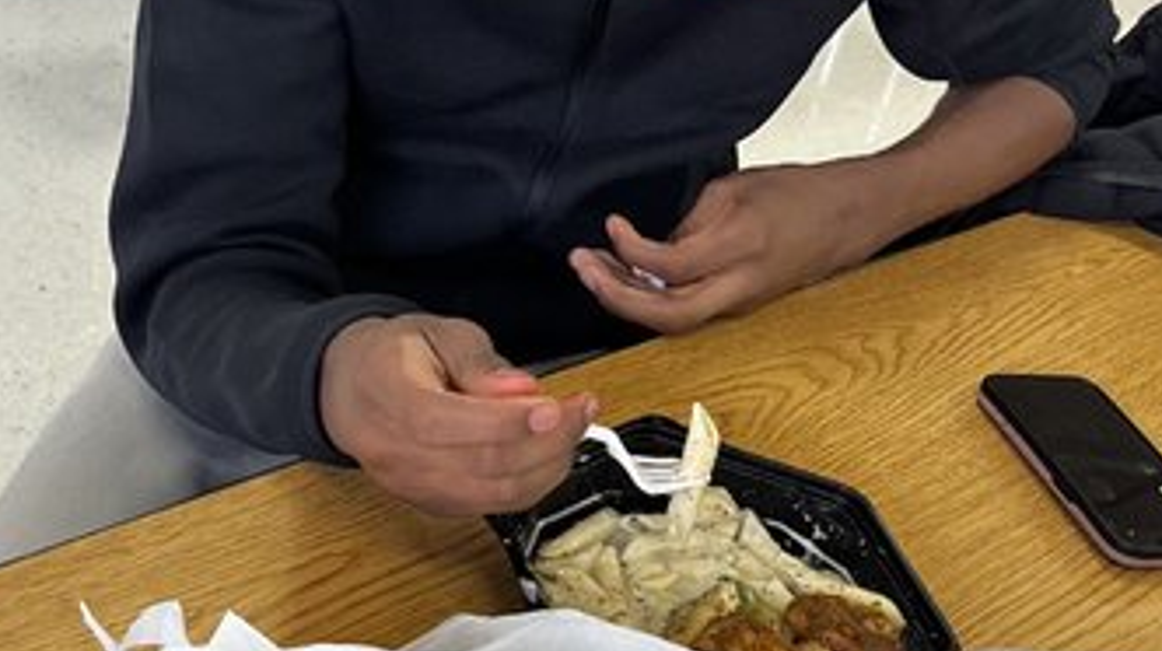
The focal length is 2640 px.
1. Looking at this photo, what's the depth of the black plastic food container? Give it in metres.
1.04 meters
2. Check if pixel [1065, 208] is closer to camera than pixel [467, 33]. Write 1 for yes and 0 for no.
0
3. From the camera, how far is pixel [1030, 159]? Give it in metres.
1.39 meters
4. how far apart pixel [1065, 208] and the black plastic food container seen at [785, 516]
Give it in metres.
0.46 meters
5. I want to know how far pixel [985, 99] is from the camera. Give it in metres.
1.38 meters
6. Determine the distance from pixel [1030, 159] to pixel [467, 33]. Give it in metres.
0.38 meters
